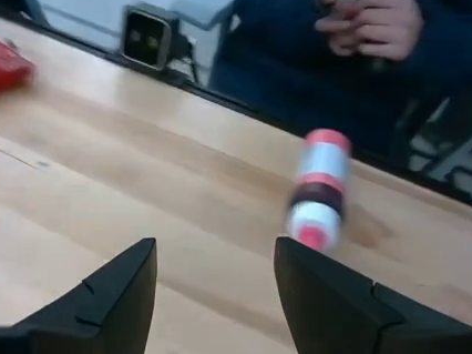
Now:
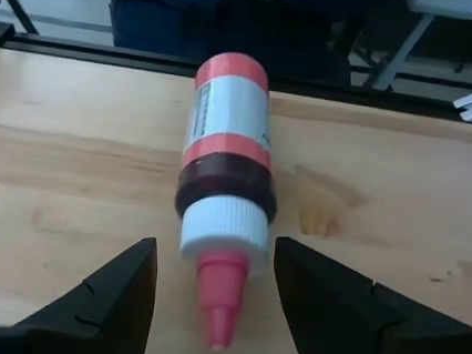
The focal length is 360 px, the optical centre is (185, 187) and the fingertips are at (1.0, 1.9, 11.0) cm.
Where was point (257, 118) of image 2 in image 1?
[342, 170]
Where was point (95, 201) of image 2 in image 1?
[239, 193]
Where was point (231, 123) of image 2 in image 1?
[328, 169]
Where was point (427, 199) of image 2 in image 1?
[434, 246]
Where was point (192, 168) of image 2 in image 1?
[302, 184]
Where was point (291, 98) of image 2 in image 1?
[363, 165]
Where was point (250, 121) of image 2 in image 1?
[338, 171]
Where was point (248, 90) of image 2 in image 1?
[339, 154]
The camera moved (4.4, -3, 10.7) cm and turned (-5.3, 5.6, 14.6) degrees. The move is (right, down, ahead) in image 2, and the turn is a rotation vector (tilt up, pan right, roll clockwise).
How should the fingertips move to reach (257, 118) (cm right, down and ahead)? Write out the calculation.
Same point in image 1: (342, 170)
Lens distortion: small
Corrected for the turn = (342, 170) rotated by (5.3, -5.6, -14.6) degrees = (291, 104)
Shift in x = 291 − 257 = 34 px
Pixels from centre = 291 − 185 = 106 px
Depth = (focal length × move right − pixels from centre × move ahead) ÷ shift = (360 × 4.4 − 106 × 10.7) ÷ 34 = (1584 − 1134.2) ÷ 34 = 449.8 ÷ 34 = 13.2 cm
Right of the camera = (x − centre x) × depth ÷ focal length = (257 − 185) × 13.2 ÷ 360 = 2.6 cm
Down from the camera = (y − centre y) × depth ÷ focal length = (118 − 187) × 13.2 ÷ 360 = -2.5 cm
Offset = (right, down, depth) − fingertips = (2.6, -2.5, 13.2) − (1.0, 1.9, 11.0) = (1.6, -4.4, 2.2) cm
Would the fingertips close on that exact spot? no
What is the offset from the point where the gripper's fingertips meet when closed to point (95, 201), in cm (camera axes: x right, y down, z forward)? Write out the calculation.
Same point in image 1: (239, 193)
Lens distortion: small
Corrected for the turn = (239, 193) rotated by (5.3, -5.6, -14.6) degrees = (199, 151)
Shift in x = 199 − 95 = 104 px
Pixels from centre = 199 − 185 = 14 px
Depth = (focal length × move right − pixels from centre × move ahead) ÷ shift = (360 × 4.4 − 14 × 10.7) ÷ 104 = (1584 − 149.8) ÷ 104 = 1434.2 ÷ 104 = 13.8 cm
Right of the camera = (x − centre x) × depth ÷ focal length = (95 − 185) × 13.8 ÷ 360 = -3.5 cm
Down from the camera = (y − centre y) × depth ÷ focal length = (201 − 187) × 13.8 ÷ 360 = 0.5 cm
Offset = (right, down, depth) − fingertips = (-3.5, 0.5, 13.8) − (1.0, 1.9, 11.0) = (-4.5, -1.4, 2.8) cm
Would the fingertips close on that exact spot? no
